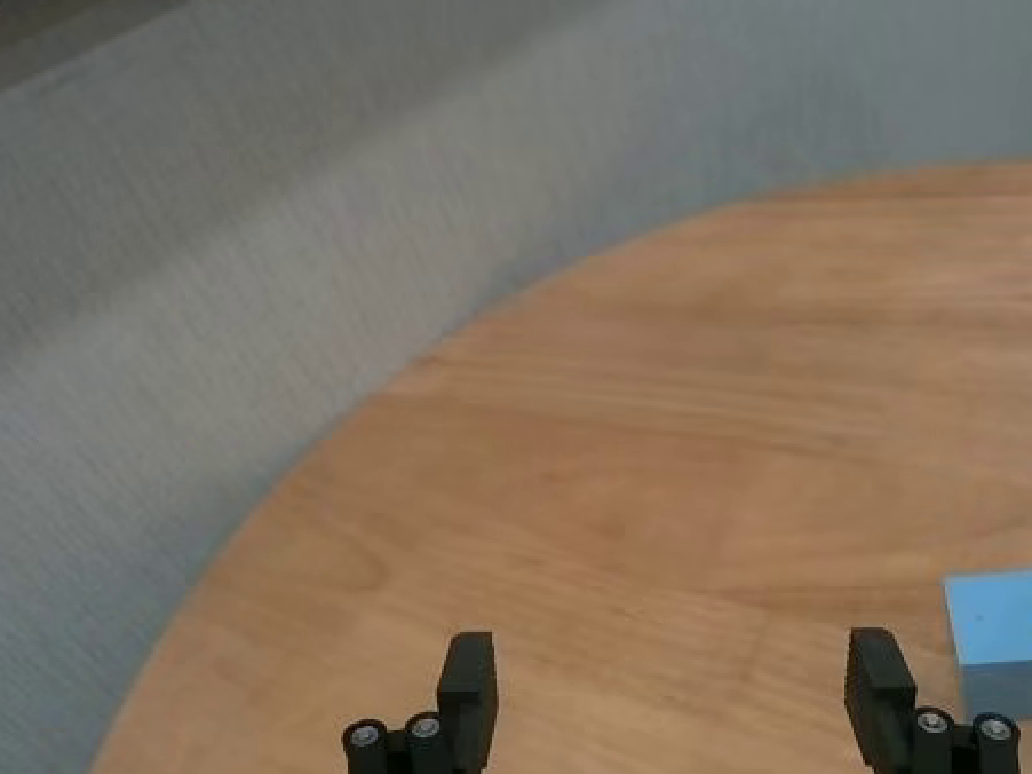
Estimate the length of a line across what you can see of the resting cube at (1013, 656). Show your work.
Real size ≈ 4.1 cm
Opposite edges: (1006, 571), (1019, 717)
Size in the image = sqrt((1019 - 1006)^2 + (717 - 571)^2) = 147 px
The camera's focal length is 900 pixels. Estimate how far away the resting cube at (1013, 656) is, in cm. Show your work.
Distance from the camera = focal length * real size / size in the image = 900 * 4.1 / 147 = 25.1 cm
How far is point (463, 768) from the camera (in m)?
0.14
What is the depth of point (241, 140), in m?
0.42
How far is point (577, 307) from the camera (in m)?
0.50
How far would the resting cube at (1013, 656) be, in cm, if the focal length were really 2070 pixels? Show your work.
Distance from the camera = focal length * real size / size in the image = 2070 * 4.1 / 147 = 57.7 cm
